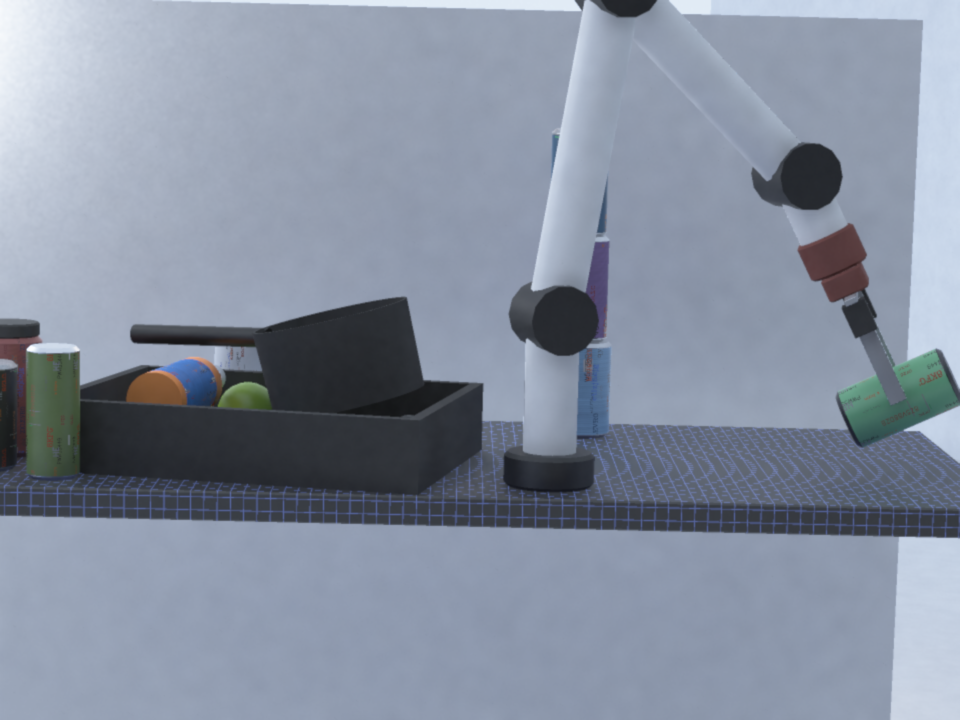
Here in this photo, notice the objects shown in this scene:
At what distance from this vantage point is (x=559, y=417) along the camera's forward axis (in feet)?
8.048

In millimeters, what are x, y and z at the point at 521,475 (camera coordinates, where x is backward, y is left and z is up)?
(-2449, -42, -116)

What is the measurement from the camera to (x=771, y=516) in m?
2.410

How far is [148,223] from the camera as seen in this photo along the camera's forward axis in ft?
10.030

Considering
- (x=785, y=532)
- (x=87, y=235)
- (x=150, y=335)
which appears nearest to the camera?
(x=785, y=532)

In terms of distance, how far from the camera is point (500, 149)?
3.049 m

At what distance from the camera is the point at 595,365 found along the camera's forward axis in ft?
9.152

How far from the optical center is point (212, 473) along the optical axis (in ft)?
8.055

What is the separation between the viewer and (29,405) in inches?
95.89

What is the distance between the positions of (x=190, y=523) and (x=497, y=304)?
0.483 metres

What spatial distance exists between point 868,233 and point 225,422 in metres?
0.995

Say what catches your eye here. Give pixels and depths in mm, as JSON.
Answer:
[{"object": "pot", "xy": [319, 354], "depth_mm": 2521}]

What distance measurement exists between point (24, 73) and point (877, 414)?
3.841 ft

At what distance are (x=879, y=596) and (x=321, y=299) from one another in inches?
31.92

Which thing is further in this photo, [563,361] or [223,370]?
[223,370]

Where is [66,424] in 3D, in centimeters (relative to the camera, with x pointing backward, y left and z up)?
(-243.4, 41.4, -6.5)

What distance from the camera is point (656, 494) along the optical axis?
2449 mm

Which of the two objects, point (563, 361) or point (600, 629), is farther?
point (600, 629)
